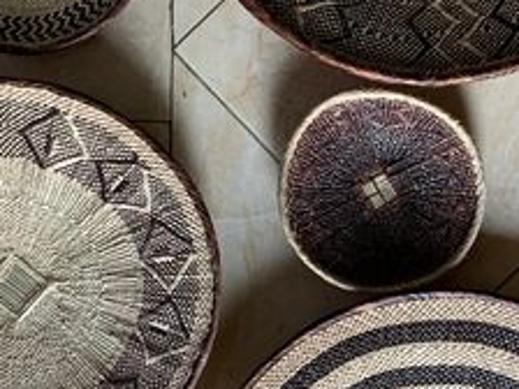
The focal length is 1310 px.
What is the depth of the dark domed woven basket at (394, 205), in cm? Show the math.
Endpoints: (381, 91), (381, 294)
True span ~ 25.2 cm
Apparent span = 294 - 91 = 203 px
Depth = focal length * true span / apparent span = 1310 * 25.2 / 203 = 162.6 cm
